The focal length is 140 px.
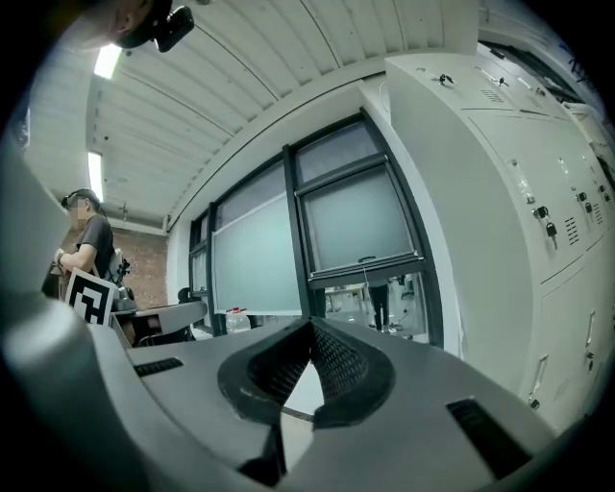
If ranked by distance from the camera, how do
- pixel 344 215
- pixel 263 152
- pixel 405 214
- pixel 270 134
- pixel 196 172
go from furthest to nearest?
pixel 196 172, pixel 263 152, pixel 270 134, pixel 344 215, pixel 405 214

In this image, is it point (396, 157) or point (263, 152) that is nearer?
point (396, 157)

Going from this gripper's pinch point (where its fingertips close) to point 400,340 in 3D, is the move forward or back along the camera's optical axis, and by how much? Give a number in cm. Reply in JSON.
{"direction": "back", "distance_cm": 4.4}

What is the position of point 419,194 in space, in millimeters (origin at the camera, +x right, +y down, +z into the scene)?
(624, -298, 690)

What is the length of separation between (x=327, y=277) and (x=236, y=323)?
3.356ft

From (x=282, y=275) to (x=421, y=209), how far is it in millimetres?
1197

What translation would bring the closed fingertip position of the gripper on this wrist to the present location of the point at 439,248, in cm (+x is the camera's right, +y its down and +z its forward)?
(65.6, -4.4, 48.0)

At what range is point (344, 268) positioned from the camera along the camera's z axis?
100.4 cm

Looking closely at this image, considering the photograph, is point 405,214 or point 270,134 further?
point 270,134

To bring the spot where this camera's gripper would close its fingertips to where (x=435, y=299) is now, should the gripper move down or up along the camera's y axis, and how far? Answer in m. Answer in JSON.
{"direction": "down", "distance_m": 0.260}

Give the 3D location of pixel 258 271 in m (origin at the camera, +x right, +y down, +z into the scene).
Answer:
(-0.540, 0.261, 1.457)

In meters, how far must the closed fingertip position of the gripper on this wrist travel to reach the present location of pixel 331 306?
1.145

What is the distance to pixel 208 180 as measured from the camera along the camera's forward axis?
172.6 cm

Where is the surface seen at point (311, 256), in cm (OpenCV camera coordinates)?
(1.1, 7.9, 118.3)

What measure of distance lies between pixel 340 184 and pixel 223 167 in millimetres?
1541

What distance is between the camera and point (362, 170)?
1.035 metres

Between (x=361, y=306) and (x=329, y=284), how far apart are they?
0.317 meters

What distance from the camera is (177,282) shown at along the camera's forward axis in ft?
6.456

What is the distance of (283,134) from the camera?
131.6 centimetres

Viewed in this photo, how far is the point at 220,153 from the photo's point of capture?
61.54 inches

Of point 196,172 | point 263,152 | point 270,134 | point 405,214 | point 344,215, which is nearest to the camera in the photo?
point 405,214

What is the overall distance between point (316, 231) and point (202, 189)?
195.2 centimetres

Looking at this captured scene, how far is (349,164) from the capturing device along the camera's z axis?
1.066 m

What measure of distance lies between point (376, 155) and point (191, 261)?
3209 mm

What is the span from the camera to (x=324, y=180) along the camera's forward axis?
1149 millimetres

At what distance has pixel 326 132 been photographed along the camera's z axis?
1.331 m

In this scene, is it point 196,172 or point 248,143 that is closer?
point 248,143
